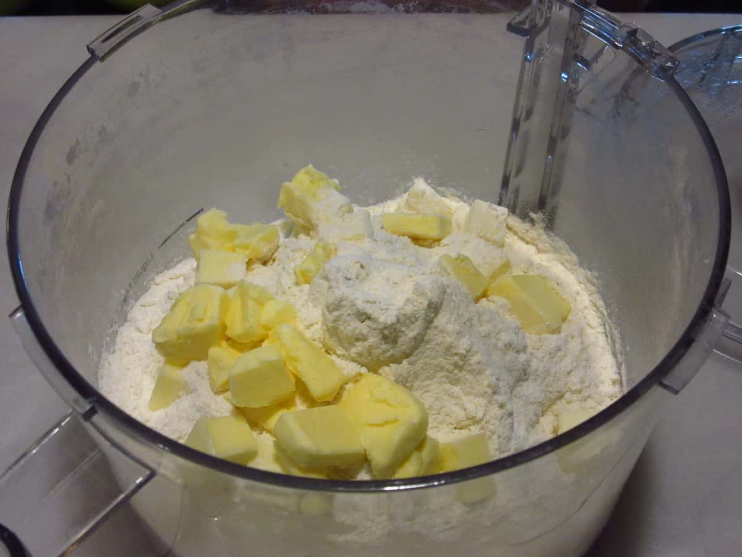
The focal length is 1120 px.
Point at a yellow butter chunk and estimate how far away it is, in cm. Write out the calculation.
Location: (385, 421)
Edges: (368, 374), (400, 464)
Size in the image = sqrt((400 - 368)^2 + (464 - 374)^2) = 96 px
Actual size ≈ 3.2 cm
Depth = focal length * actual size / size in the image = 1120 * 3.2 / 96 = 37.3 cm
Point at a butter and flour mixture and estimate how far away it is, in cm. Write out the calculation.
Location: (396, 323)
Edges: (118, 330), (608, 323)
Size in the image = sqrt((608 - 118)^2 + (330 - 323)^2) = 490 px
Actual size ≈ 18.4 cm
Depth = focal length * actual size / size in the image = 1120 * 18.4 / 490 = 42.1 cm
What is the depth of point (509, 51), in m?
0.48
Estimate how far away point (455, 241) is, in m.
0.47
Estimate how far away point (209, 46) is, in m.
0.47
